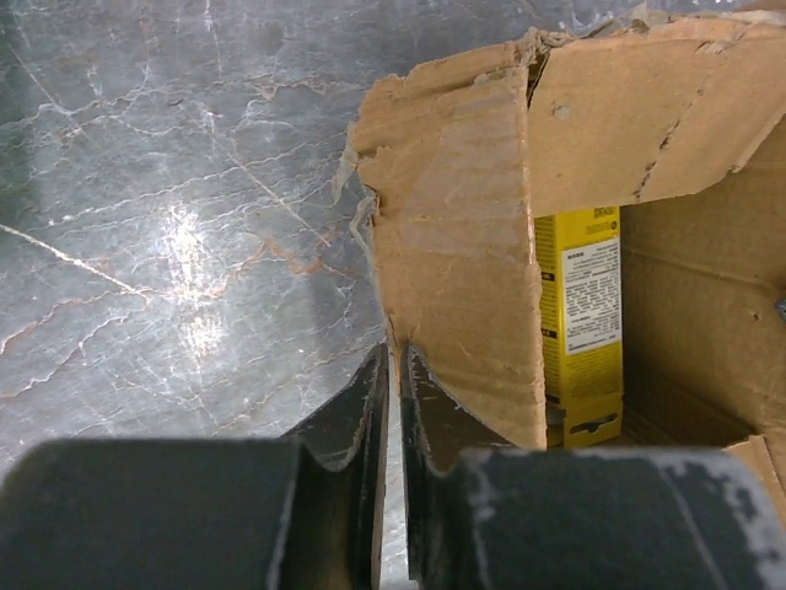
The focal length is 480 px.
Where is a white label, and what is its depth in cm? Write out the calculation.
Location: (591, 267)
Edges: (590, 244), (594, 348)
Size in pixels = √((594 − 590)² + (348 − 244)²) = 104 px
Real size ≈ 5.2 cm
Distance = focal length × real size / size in pixels = 480 × 5.2 / 104 = 24.0 cm
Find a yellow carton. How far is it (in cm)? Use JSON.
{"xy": [577, 242], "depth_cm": 22.1}
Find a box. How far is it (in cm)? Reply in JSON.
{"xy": [653, 122], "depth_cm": 12.9}
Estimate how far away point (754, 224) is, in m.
0.17
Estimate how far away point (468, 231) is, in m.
0.13
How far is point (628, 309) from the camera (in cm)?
25.0
